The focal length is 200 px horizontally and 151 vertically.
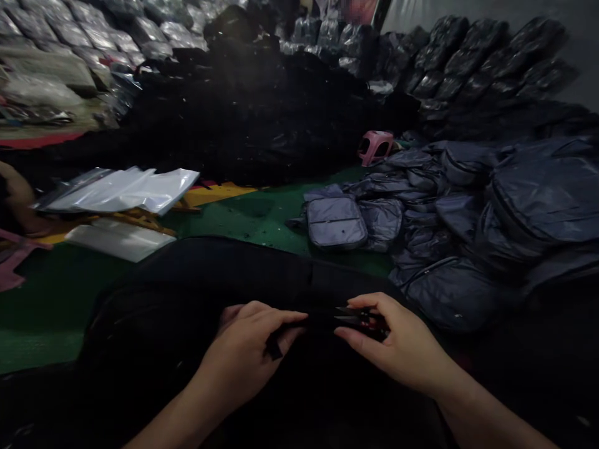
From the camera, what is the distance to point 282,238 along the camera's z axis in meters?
1.287

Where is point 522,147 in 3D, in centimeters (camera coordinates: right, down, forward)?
(102.4, -46.7, 80.7)

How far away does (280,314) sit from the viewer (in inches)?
8.78

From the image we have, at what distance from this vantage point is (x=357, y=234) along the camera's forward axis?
44.29 inches

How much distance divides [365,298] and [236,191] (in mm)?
1618

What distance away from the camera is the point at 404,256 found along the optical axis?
112.4 cm

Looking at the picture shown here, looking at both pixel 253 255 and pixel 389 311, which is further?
pixel 253 255

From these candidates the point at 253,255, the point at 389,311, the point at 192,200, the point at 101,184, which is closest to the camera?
the point at 389,311

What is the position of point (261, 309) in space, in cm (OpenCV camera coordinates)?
(-4.5, 13.4, 23.8)

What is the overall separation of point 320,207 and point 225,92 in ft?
4.278

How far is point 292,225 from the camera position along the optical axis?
1325 mm

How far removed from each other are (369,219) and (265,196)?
894mm

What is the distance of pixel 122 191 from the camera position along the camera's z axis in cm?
105.4

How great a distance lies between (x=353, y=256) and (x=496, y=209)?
0.748 meters

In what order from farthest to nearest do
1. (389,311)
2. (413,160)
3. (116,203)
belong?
(413,160) > (116,203) > (389,311)

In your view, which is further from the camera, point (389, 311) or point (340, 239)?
point (340, 239)

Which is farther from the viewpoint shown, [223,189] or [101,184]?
[223,189]

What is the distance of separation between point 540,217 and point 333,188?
1.169 metres

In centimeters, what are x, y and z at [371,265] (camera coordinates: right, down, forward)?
(43.8, 32.6, 114.3)

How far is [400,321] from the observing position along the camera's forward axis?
7.72 inches

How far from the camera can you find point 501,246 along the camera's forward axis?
74.5 centimetres

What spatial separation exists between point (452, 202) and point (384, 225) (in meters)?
0.399

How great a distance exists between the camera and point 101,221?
1.247 meters
